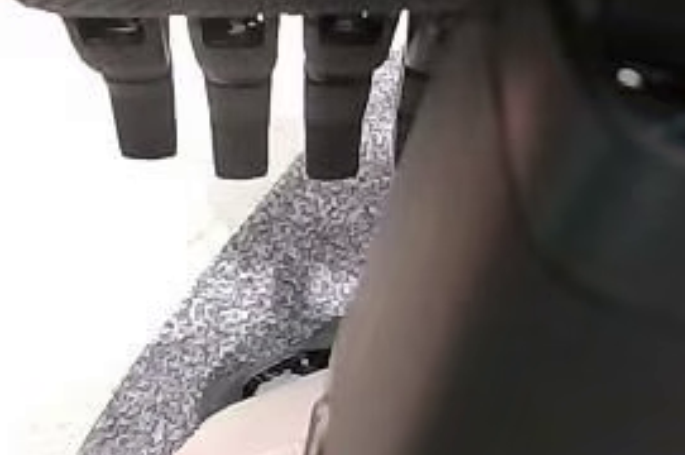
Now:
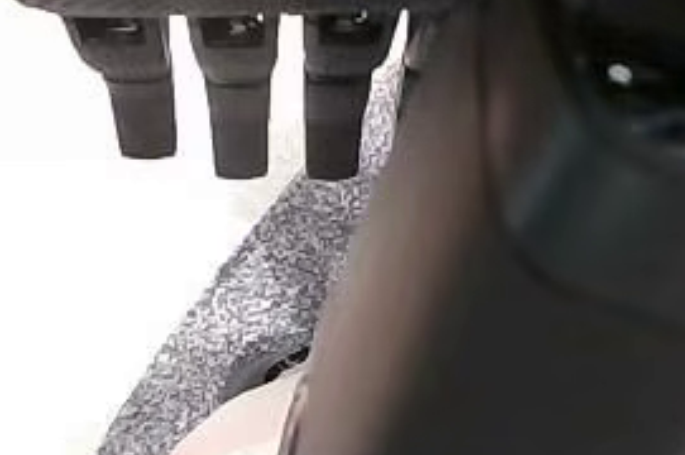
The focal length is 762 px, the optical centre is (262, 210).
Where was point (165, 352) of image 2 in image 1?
[141, 363]
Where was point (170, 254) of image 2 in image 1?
[147, 263]
